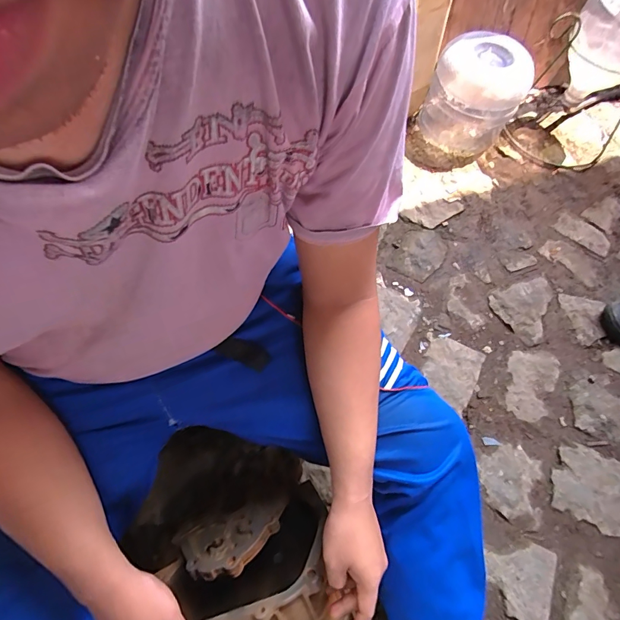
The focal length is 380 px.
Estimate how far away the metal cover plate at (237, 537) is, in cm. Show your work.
Edge pixels: (173, 540), (287, 505)
True size ≈ 18.0 cm
Size in the image = √((287 - 173)² + (540 - 505)²) = 119 px
Distance = focal length · true size / size in the image = 380 · 18.0 / 119 = 57.5 cm
